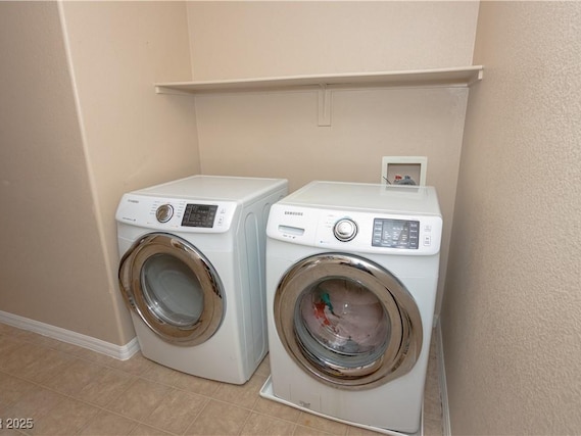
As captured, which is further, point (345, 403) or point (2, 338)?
point (2, 338)

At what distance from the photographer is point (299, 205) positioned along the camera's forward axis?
1.22 meters

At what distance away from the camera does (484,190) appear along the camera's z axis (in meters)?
1.08

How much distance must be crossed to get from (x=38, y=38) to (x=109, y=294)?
121 centimetres

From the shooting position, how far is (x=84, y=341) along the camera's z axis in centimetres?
190

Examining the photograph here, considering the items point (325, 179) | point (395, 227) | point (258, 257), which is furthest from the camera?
point (325, 179)

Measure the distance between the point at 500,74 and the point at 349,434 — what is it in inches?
58.9

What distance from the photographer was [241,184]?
174cm

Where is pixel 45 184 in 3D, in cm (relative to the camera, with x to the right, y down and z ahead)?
(-122, -17, 164)

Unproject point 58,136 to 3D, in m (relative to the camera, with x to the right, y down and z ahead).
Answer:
(-1.07, -0.38, 1.51)

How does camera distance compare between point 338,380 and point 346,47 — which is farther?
point 346,47

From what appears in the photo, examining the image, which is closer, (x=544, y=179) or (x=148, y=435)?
(x=544, y=179)

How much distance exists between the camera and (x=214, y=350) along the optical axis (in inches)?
60.4

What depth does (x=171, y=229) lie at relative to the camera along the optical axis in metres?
1.38

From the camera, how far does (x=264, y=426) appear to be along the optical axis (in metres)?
1.40

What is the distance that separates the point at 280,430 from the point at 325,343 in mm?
427

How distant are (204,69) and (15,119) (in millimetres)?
1044

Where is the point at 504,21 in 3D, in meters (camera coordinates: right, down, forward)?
(0.70, -0.64, 1.02)

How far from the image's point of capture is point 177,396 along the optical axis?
1.57 m

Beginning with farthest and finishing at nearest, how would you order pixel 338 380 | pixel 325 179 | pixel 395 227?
pixel 325 179 > pixel 338 380 > pixel 395 227

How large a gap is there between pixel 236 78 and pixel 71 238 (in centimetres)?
131

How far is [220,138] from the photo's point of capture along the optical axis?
2197 millimetres

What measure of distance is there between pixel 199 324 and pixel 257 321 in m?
0.29
